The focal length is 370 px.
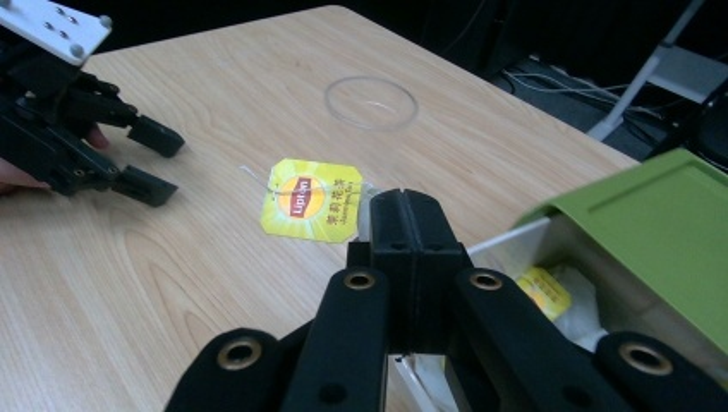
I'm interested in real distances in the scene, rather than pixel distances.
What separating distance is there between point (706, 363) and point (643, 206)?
0.306ft

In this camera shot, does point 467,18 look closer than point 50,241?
No

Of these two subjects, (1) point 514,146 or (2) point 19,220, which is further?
(1) point 514,146

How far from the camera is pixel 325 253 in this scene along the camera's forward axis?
292 millimetres

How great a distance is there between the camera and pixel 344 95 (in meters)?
0.30

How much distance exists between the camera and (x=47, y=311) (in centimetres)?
23.2

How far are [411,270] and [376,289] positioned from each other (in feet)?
0.04

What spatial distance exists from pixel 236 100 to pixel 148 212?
0.575 feet

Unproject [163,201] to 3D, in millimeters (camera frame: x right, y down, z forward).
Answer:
(-160, -3, 298)

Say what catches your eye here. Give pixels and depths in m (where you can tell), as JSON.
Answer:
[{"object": "clear round cup", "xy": [370, 102]}, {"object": "yellow tea bag tag", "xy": [311, 199]}, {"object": "open box", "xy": [593, 290], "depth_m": 0.203}]

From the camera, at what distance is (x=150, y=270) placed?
26.1 cm

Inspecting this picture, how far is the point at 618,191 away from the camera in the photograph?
7.16 inches

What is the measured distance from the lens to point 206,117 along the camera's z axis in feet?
1.28

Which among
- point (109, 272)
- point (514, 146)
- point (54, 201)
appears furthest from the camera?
point (514, 146)

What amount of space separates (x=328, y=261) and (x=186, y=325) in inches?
4.14

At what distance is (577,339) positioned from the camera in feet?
0.63

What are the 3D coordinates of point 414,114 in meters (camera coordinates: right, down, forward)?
(0.037, -0.066, 0.270)

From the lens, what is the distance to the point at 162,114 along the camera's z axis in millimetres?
384
